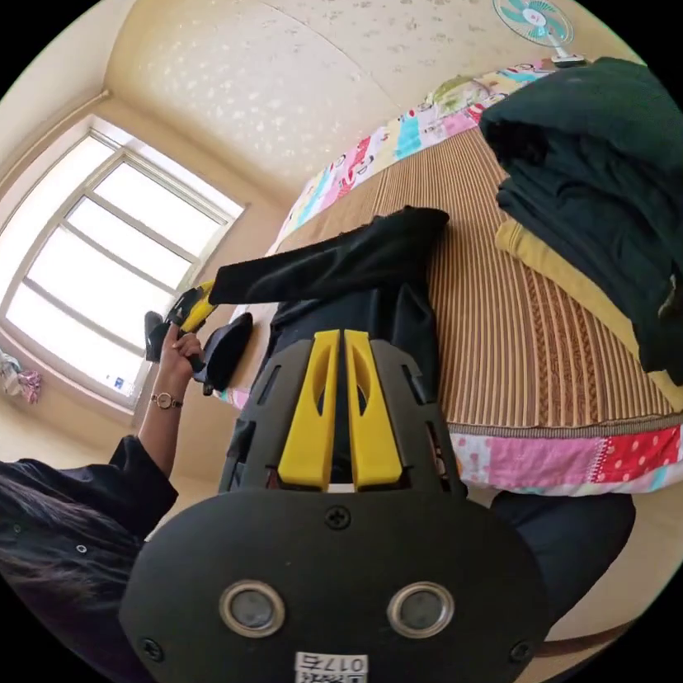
range to the spot at 262,535:
3.9 cm
camera-nearest of the spot at 419,266 and the spot at 485,408:
The spot at 485,408
nearer of the spot at 322,450 and the spot at 168,219:
The spot at 322,450
sensor-to-spot at 228,415 distance:
140.6 cm
the spot at 168,232 distance to camera:
134.0 cm
the spot at 419,266 ↔ the spot at 168,219 distance:
194.8 cm
straight-line distance the spot at 228,415 to the spot at 485,408:
157.1 cm
